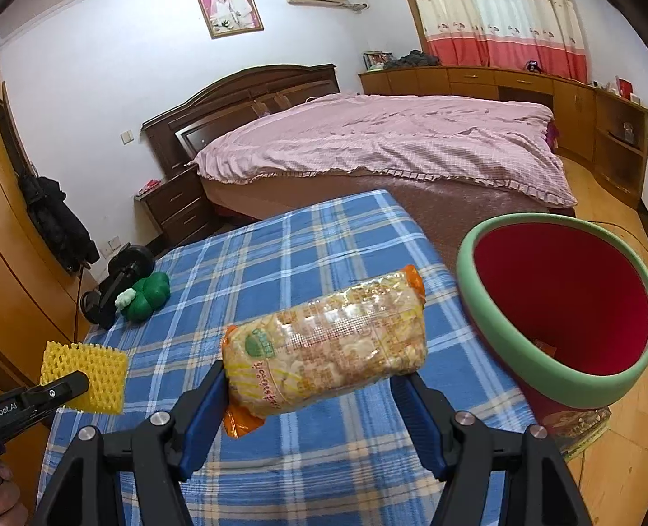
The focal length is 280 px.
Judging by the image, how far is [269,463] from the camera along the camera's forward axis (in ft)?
0.509

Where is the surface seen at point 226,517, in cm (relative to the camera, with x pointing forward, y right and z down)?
(12.2, -6.7, 17.5)

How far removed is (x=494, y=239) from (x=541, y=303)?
0.155m

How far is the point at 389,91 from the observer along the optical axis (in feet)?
9.213

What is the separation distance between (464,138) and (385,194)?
20.87 inches

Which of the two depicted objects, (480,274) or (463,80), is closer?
(480,274)

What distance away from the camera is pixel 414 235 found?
325mm

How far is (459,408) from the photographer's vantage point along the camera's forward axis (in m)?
0.156

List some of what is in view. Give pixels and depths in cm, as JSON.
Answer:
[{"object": "pink cover", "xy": [378, 137], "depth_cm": 90.7}]

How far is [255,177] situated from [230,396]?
125.8cm

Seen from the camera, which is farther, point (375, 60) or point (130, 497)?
point (375, 60)

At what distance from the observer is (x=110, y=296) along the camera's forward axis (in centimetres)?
34.8

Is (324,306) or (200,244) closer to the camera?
(324,306)

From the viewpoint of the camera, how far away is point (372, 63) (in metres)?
2.866

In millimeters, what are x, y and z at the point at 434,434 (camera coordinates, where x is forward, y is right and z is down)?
(67, 34, 50)

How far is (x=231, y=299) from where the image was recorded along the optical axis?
31.7cm

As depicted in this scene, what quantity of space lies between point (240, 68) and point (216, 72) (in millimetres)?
249

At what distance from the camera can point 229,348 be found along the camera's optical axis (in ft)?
0.340
